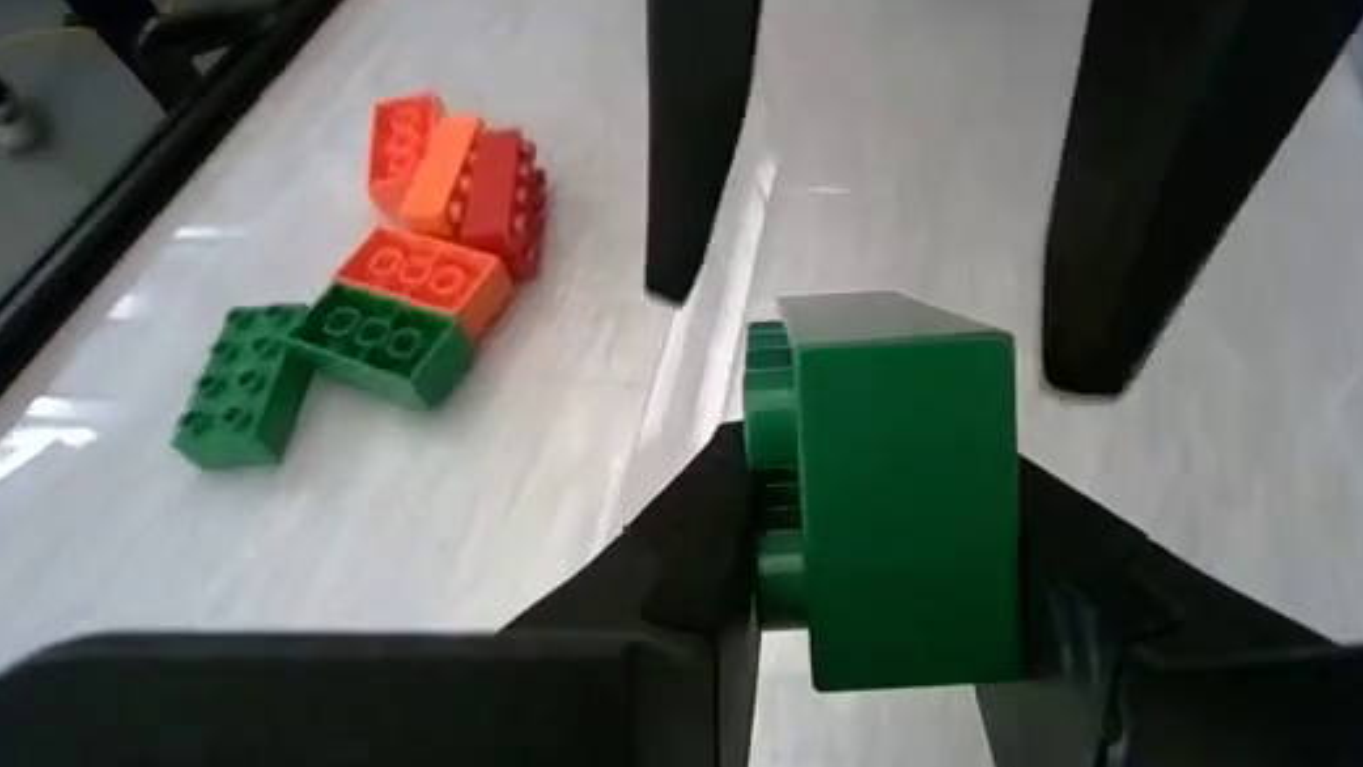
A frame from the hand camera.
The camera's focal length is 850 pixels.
Would pulling the orange long brick located at [435, 200] to the right bring it closer to the centre of the photo?
Answer: yes
If you covered the left half of this photo with your hand, would most of the green block located at [236, 422] still be visible?
Answer: no
